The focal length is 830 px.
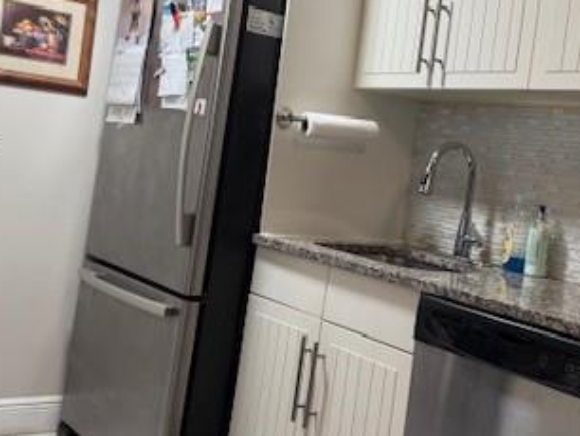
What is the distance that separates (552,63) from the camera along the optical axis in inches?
85.3

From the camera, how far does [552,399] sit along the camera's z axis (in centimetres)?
173

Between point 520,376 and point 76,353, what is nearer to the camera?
point 520,376

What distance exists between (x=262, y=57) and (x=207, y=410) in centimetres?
116

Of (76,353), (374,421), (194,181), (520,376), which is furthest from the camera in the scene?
(76,353)

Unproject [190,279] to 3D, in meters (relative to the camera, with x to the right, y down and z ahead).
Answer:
(-0.31, 0.19, 2.67)

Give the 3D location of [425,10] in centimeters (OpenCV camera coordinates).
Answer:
(43, -65, 255)

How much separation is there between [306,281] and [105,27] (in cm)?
146

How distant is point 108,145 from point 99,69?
34 cm

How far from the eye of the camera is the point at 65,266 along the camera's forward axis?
3.36m

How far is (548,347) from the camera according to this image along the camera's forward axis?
174 cm

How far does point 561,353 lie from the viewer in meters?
1.71

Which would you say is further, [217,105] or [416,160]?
[416,160]

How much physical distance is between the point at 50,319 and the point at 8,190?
534 millimetres

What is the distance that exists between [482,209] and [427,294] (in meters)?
0.82

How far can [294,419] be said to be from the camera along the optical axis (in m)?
2.50

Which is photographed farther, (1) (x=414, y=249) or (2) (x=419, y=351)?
(1) (x=414, y=249)

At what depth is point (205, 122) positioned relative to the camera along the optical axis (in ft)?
8.61

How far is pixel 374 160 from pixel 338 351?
0.86 meters

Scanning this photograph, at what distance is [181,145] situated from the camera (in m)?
2.72

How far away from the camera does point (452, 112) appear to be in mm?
2917

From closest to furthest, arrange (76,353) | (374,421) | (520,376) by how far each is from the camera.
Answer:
(520,376) < (374,421) < (76,353)

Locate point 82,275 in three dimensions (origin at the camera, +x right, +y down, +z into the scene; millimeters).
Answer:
(-792, 216, 3261)
